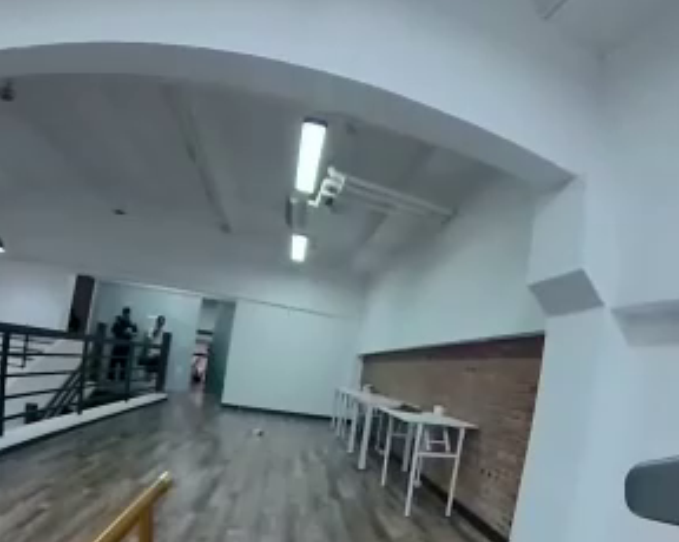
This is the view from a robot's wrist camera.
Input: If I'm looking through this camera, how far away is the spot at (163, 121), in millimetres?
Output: approximately 3769 mm
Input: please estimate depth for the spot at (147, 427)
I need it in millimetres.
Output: approximately 3816 mm
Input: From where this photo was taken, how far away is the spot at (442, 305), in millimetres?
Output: approximately 3308 mm
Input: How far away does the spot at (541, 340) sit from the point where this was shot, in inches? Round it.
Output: approximately 78 in
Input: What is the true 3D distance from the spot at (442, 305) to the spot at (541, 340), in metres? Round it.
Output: approximately 1.36 m
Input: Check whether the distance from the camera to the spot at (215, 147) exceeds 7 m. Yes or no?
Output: no
